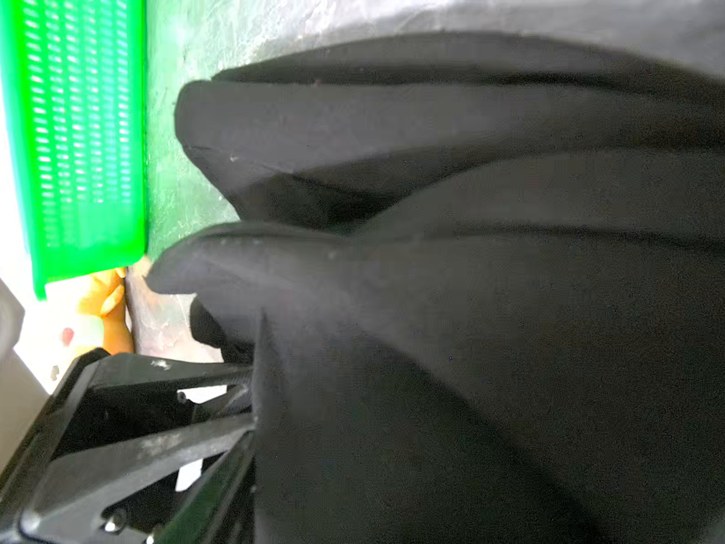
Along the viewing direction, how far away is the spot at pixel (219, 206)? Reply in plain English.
It's roughly 19.4 centimeters from the lens.
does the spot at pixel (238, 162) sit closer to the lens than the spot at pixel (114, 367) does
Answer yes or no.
yes
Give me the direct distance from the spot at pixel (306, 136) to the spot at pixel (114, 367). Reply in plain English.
Best guess: 14.3 centimeters.
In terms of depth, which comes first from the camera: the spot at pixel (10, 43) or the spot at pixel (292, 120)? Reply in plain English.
Going with the spot at pixel (292, 120).
